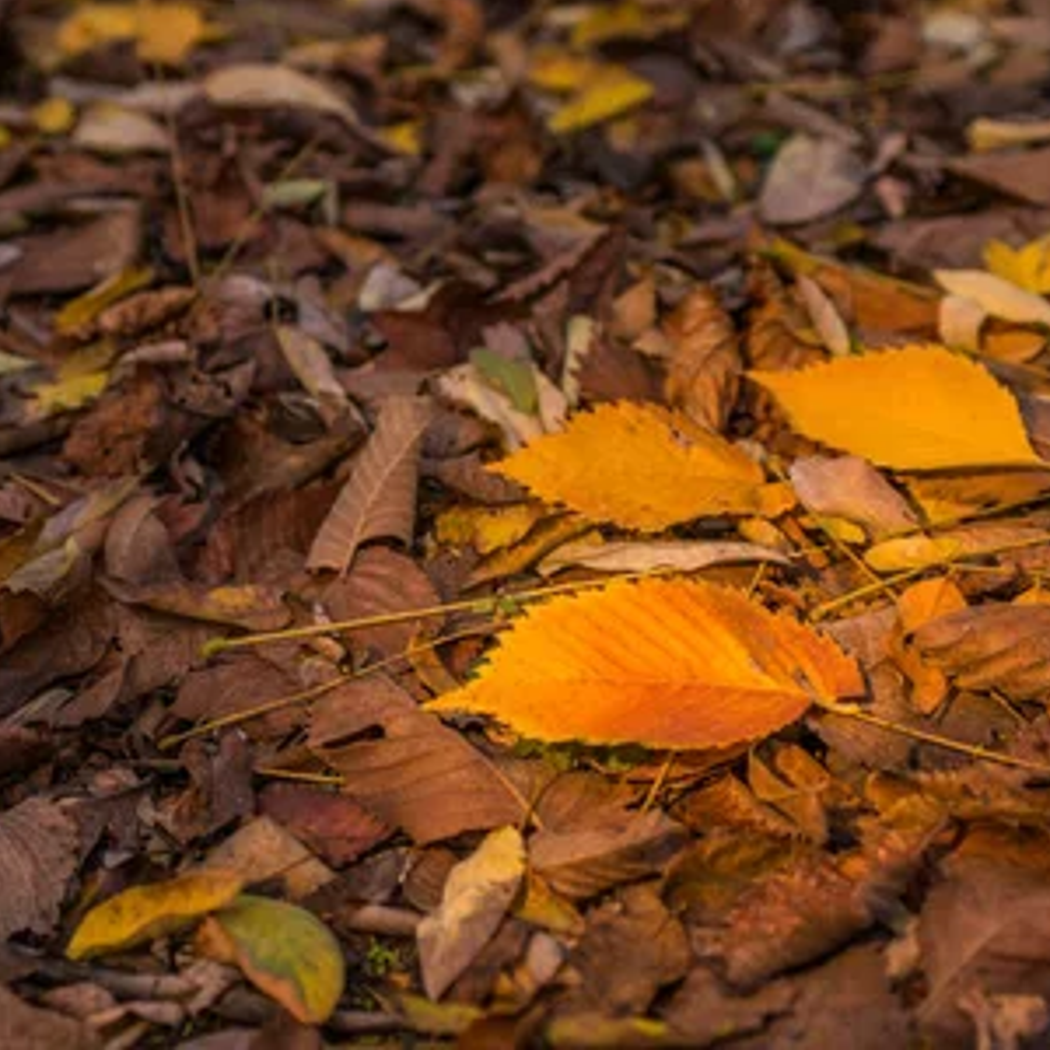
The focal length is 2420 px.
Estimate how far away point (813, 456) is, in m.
0.493
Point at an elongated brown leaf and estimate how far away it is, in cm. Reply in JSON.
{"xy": [376, 488], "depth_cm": 49.5}
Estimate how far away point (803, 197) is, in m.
0.580
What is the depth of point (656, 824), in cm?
42.4
